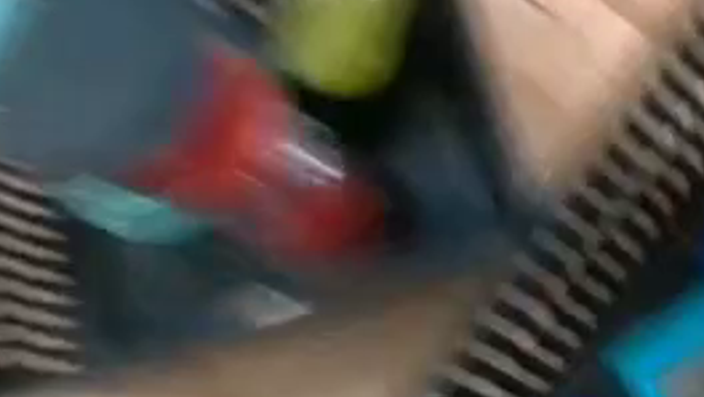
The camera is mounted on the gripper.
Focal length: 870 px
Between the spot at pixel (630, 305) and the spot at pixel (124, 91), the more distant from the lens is the spot at pixel (630, 305).
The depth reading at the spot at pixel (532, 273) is 17.8 cm.
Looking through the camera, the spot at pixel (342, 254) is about 23.2 cm away.
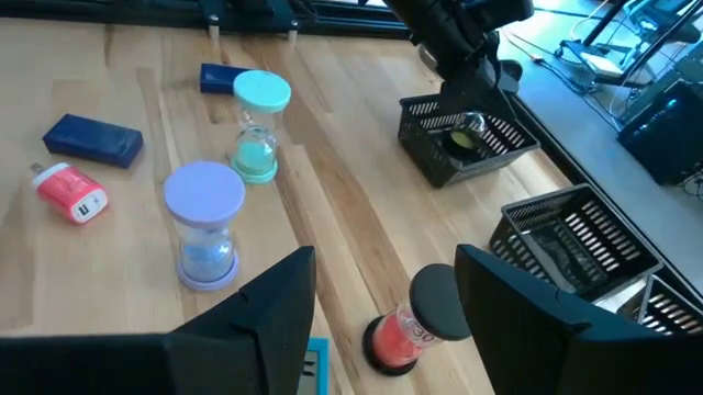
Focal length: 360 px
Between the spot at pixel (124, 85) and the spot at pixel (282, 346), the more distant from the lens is the spot at pixel (124, 85).
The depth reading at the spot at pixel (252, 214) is 32.0 cm.
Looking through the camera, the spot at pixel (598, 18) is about 337.3 cm away.
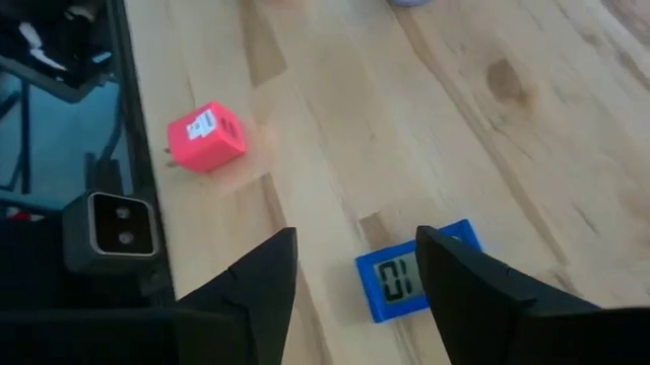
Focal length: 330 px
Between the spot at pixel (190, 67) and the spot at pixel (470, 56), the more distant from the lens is the spot at pixel (190, 67).
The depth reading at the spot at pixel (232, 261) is 22.1 cm.
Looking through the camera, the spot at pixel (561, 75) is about 18.2 cm away.
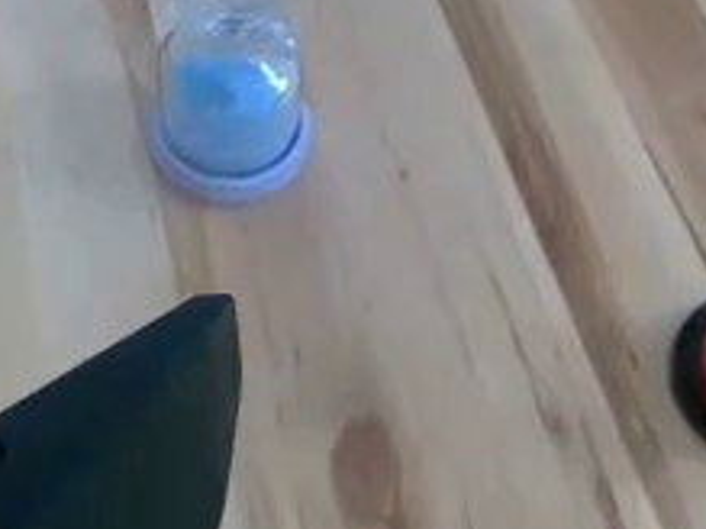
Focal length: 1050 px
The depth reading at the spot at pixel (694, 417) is 27.3 cm.
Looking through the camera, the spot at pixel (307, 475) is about 25.8 cm away.
